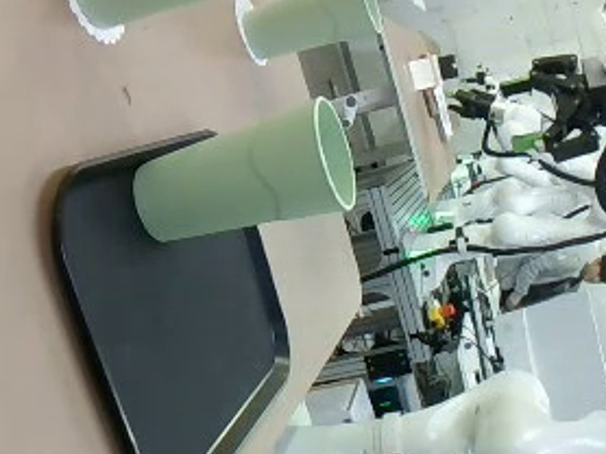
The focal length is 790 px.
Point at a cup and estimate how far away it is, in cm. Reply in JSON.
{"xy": [275, 169], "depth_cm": 55.2}
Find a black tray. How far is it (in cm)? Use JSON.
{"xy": [182, 330], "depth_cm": 63.2}
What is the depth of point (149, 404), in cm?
56.2
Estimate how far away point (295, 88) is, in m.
1.089
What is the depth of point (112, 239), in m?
0.558
